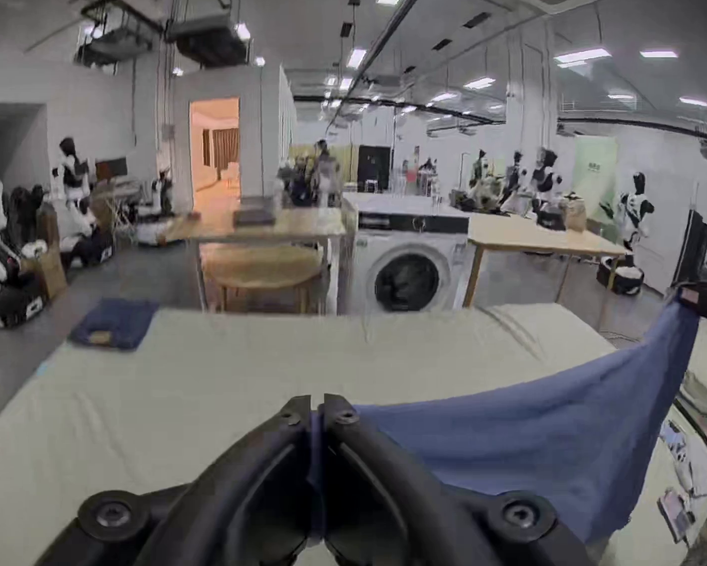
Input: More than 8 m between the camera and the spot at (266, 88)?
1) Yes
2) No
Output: 2)
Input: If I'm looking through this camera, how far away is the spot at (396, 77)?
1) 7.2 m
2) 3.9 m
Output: 1)
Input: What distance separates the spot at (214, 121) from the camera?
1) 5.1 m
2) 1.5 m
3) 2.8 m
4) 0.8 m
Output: 1)
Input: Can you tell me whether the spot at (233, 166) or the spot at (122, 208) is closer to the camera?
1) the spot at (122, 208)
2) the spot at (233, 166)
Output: 1)
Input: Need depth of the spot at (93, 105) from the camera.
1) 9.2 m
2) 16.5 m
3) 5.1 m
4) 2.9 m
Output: 4)
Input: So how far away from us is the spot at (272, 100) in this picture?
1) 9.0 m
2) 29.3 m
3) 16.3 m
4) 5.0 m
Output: 4)
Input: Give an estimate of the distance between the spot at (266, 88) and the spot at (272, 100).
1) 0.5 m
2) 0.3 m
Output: 2)
